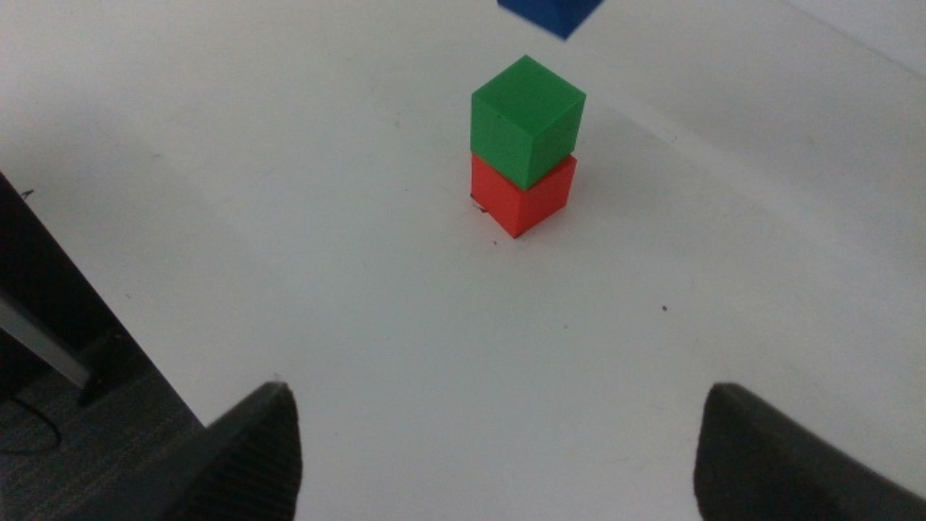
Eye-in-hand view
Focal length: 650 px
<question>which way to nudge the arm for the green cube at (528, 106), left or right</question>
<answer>Confirmed: right.</answer>
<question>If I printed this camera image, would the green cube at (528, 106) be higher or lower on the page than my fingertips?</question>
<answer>In the camera image, the green cube at (528, 106) appears higher than the fingertips.</answer>
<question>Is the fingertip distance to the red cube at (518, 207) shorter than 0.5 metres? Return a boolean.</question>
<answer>True</answer>
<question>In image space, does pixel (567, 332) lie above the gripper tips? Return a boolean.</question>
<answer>True.</answer>
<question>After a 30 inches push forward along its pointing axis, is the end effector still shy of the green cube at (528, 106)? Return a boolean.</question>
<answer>False</answer>
